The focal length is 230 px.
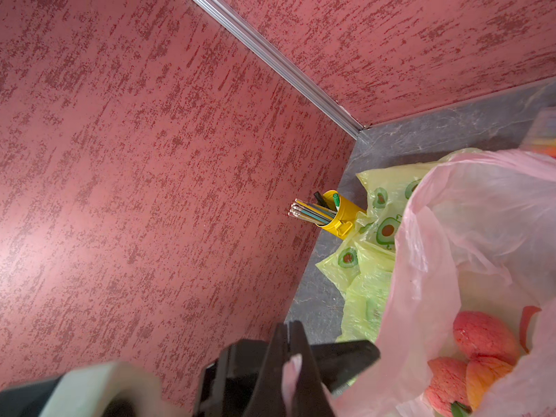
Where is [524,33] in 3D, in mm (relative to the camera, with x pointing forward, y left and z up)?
(359, -393, 260)

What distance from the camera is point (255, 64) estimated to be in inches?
25.82

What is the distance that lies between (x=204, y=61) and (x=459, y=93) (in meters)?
0.61

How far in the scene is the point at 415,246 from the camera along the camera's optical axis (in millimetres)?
211

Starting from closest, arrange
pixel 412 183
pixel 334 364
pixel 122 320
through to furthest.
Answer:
pixel 334 364, pixel 412 183, pixel 122 320

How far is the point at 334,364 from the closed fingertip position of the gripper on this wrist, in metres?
0.05

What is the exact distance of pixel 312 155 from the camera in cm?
76.4

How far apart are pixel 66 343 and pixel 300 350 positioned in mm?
713

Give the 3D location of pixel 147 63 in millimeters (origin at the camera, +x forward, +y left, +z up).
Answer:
(550, 305, 317)

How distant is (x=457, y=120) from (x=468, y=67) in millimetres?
95

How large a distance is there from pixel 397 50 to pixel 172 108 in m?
0.53

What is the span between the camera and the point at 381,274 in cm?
43.3

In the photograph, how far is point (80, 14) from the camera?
491 mm

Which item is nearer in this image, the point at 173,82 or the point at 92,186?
the point at 92,186

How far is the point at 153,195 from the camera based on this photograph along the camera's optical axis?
0.58 metres

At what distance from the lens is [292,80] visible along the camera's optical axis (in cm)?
69.1

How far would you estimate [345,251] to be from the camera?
0.53m

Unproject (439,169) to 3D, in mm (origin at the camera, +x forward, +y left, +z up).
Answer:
(228, -160, 36)

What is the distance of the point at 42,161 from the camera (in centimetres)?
49.2

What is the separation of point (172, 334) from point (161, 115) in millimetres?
527

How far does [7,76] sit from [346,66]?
2.359 feet

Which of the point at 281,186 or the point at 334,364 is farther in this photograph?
the point at 281,186

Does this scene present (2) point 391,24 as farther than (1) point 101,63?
No

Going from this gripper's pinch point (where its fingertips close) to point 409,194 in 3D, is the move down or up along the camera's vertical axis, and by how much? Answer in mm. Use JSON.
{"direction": "up", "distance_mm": 75}

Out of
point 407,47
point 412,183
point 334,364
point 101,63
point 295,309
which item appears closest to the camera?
point 334,364

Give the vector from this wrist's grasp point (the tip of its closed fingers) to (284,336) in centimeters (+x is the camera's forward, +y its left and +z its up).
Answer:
(-1.1, 0.0, 0.6)

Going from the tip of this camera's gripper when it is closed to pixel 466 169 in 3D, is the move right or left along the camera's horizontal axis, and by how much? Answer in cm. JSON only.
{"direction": "right", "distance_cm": 18.6}
